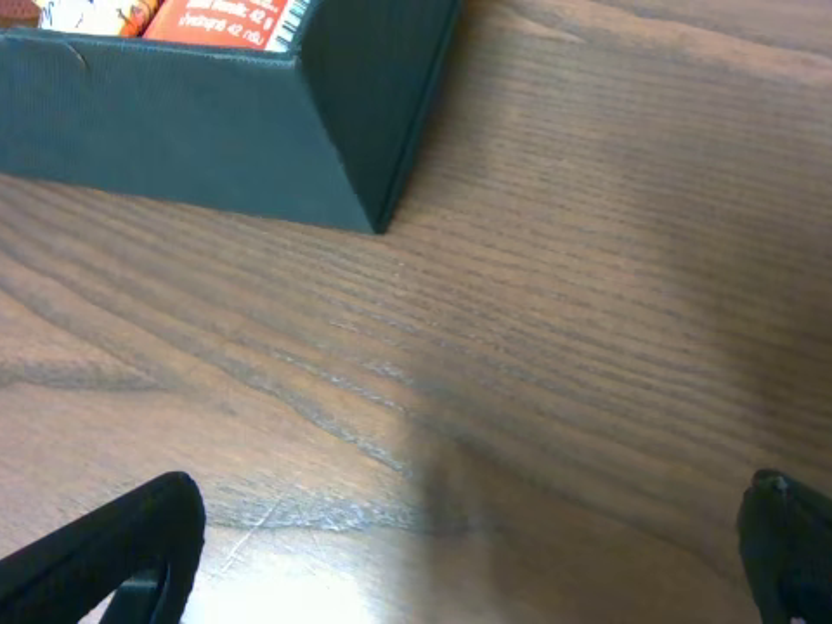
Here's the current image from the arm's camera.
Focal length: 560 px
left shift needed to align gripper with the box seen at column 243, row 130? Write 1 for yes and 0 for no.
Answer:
1
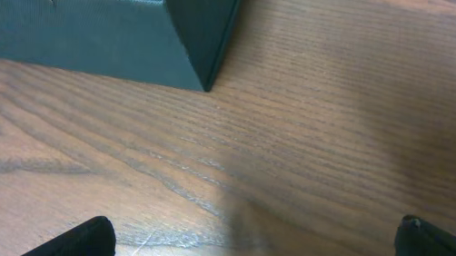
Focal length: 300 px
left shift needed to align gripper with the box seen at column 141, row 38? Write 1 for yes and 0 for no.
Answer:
1
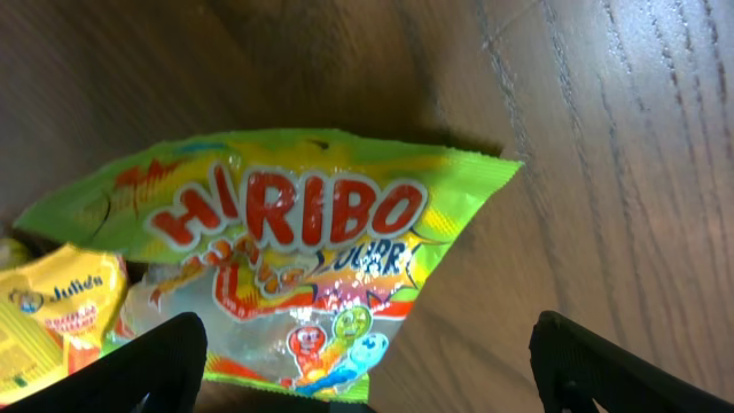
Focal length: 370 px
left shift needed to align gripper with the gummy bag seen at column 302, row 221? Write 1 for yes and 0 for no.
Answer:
1
